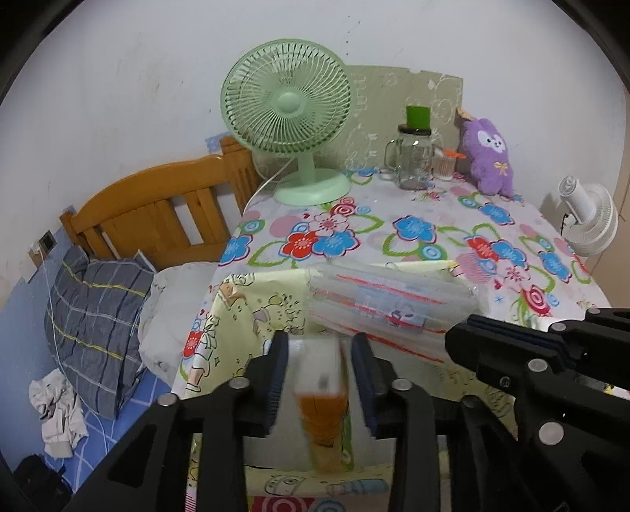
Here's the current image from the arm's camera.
Between the point at (271, 366) and the wooden headboard at (158, 205), what's the distance?
a: 750 mm b: 1522 mm
Answer: a
Checking: how far is the wooden headboard at (158, 205) from my camera right now?
a: 330 mm b: 1133 mm c: 178 mm d: 612 mm
Answer: d
Measure the straight-line distance from the yellow cartoon-print fabric box at (252, 315) to the green lid at (418, 118).
a: 463 mm b: 671 mm c: 319 mm
Answer: a
How far off is the green desk fan at (291, 118) from the purple plush toy at (488, 158)?
a: 462 mm b: 307 mm
Answer: a
Need depth of the purple plush toy at (488, 158) from the camera.
a: 634 mm b: 420 mm
Answer: b
What is the Euclidean distance between the floral table at (433, 221) and the point at (458, 360)?
a: 362 mm b: 577 mm
Answer: a
Checking: how far is the yellow cartoon-print fabric box at (252, 315) from my camera right now?
a: 431 mm b: 212 mm
Answer: b
